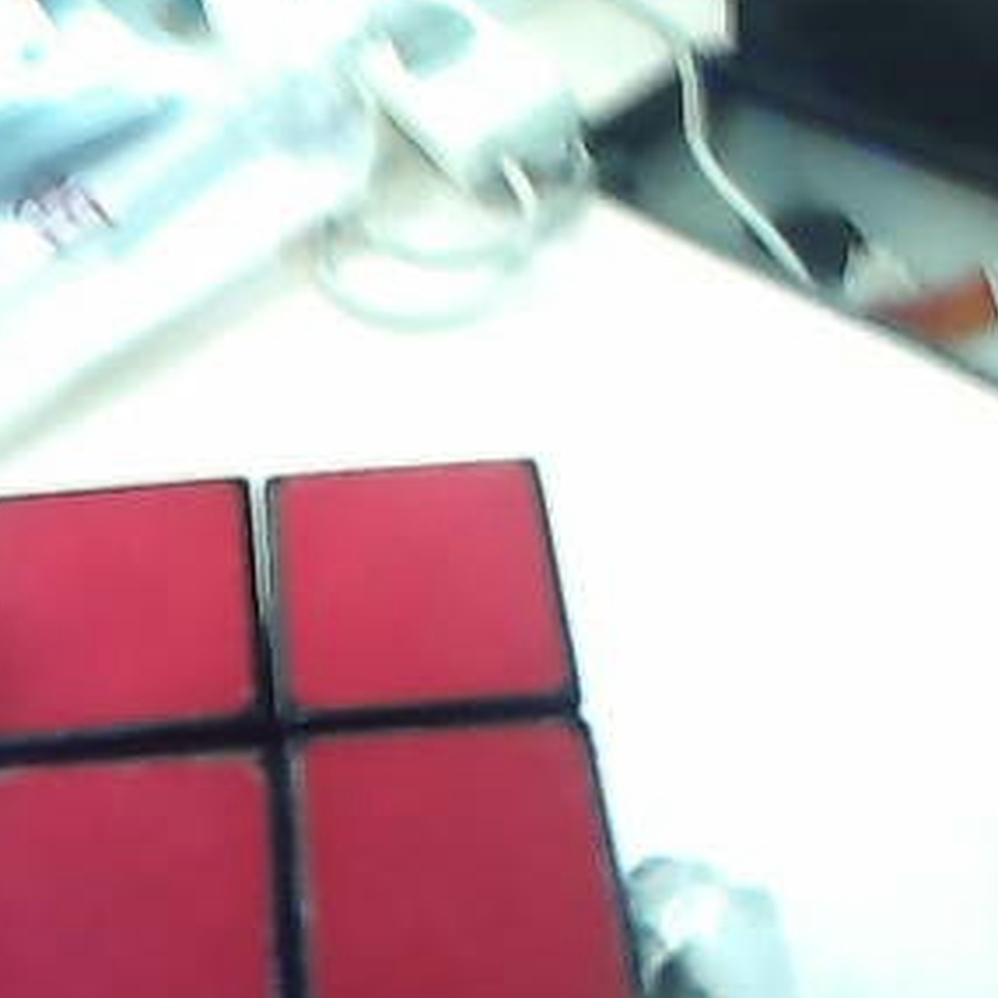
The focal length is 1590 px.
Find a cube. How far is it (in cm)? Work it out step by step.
Location: (414, 586)
Opposite edges: (276, 600), (559, 584)
Size in the image = √((559 − 276)² + (600 − 584)²) = 283 px
True size ≈ 1.8 cm
Depth = focal length × true size / size in the image = 1590 × 1.8 / 283 = 10.1 cm
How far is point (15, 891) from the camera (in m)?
0.086
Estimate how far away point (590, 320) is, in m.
0.598
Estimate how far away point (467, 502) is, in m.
0.103
